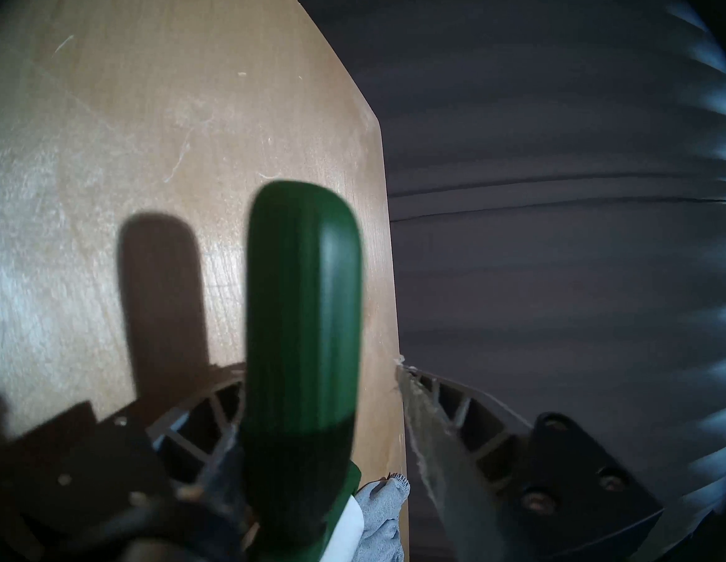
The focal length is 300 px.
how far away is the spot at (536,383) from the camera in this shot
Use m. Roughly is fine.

1.03 m

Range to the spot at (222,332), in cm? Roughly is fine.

11 cm

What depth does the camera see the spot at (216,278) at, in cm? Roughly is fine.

11 cm

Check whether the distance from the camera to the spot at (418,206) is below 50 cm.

nope

